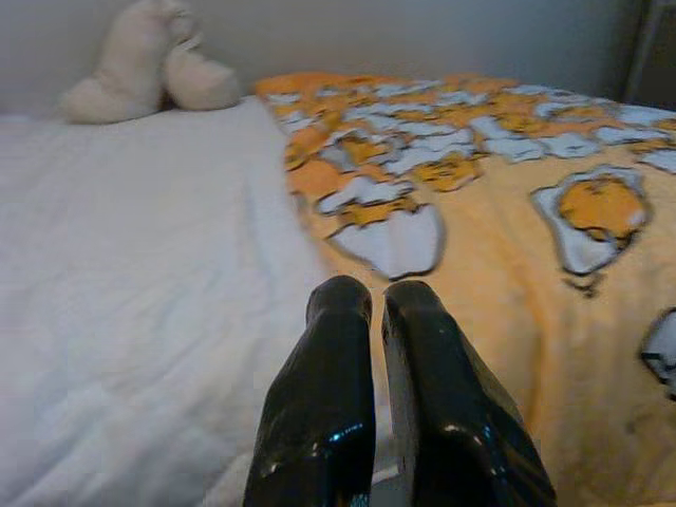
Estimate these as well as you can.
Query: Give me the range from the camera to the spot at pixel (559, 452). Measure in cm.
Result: ~38.0 centimetres
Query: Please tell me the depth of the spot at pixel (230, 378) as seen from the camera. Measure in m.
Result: ~0.355 metres
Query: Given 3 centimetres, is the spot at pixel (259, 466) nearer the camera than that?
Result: no
